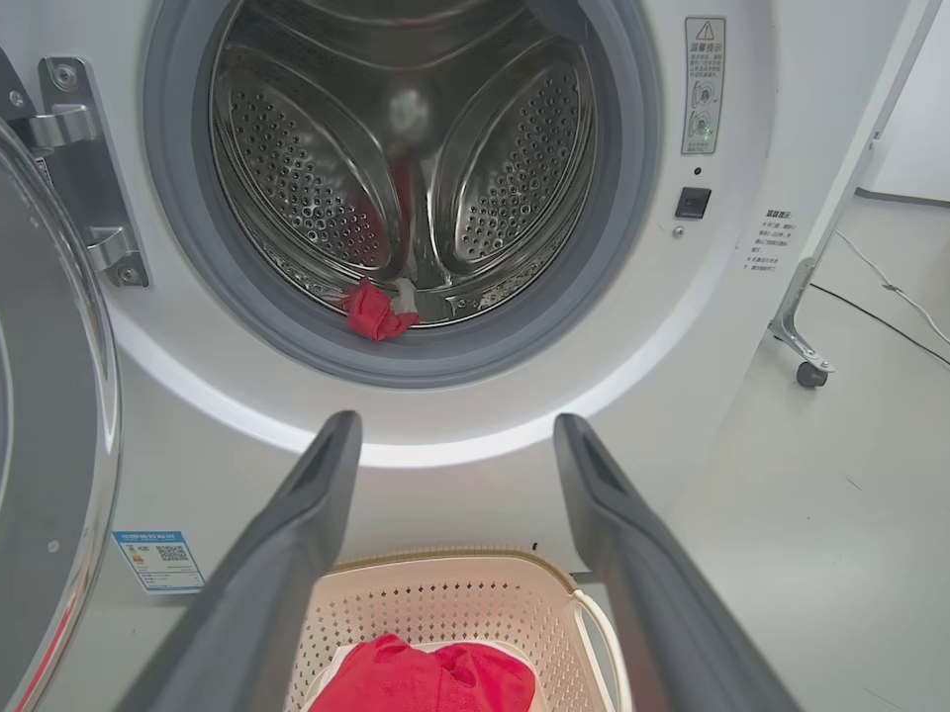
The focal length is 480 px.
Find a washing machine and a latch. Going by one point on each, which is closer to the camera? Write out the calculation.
Washing machine: at (169, 164), depth ≈ 27.5 cm
Latch: at (63, 134), depth ≈ 23.8 cm
Comparison: 23.8 < 27.5
Closer to the camera: latch
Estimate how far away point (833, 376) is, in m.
1.00
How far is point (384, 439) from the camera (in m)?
0.41
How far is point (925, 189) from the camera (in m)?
2.38
